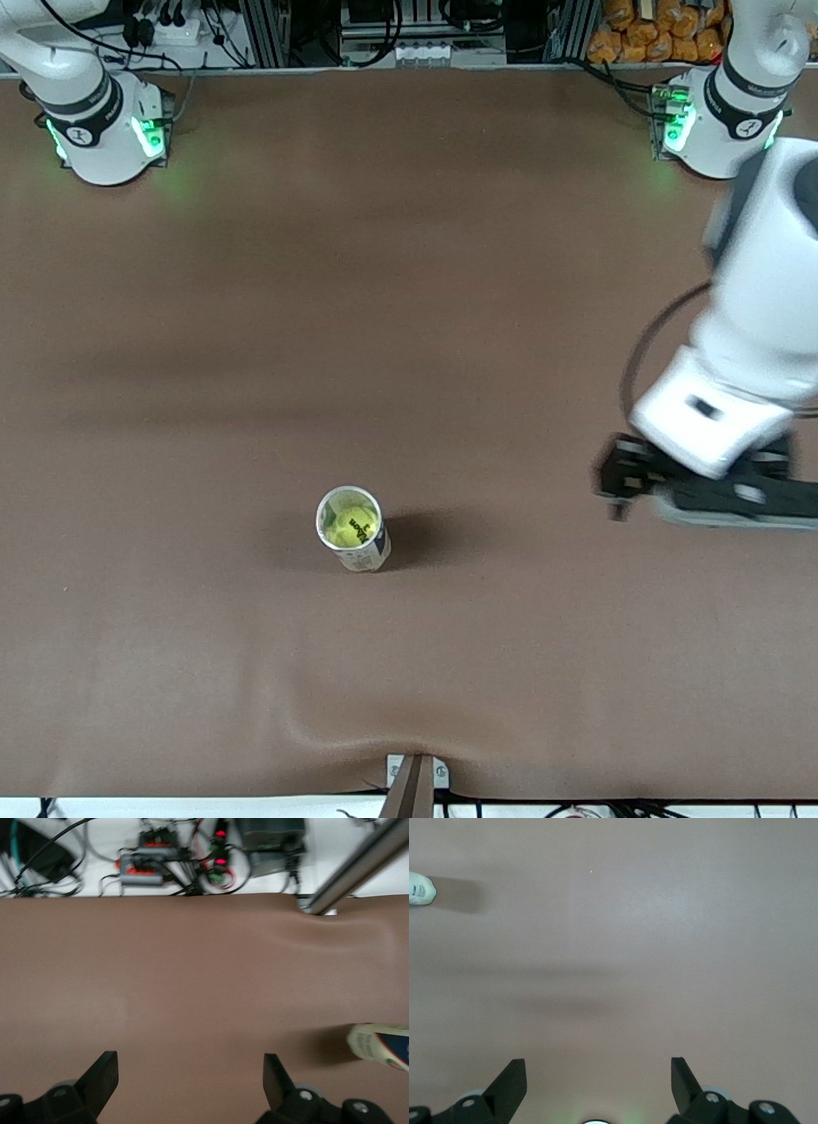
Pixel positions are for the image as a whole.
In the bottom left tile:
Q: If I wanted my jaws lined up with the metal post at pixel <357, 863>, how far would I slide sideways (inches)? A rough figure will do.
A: 9 inches right or so.
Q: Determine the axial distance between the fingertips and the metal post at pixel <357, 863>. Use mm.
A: Close to 214 millimeters.
